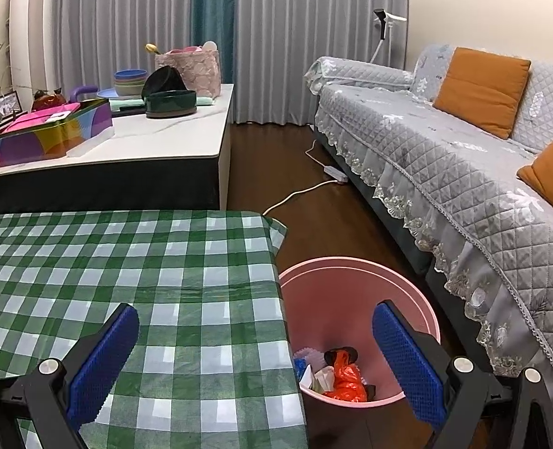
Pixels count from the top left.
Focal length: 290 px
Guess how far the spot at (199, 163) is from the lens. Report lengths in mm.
441 mm
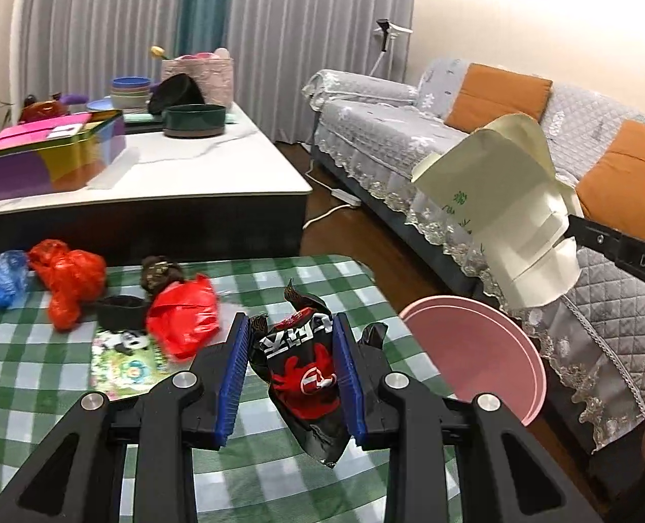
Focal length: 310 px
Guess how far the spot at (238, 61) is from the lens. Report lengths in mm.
1746 mm
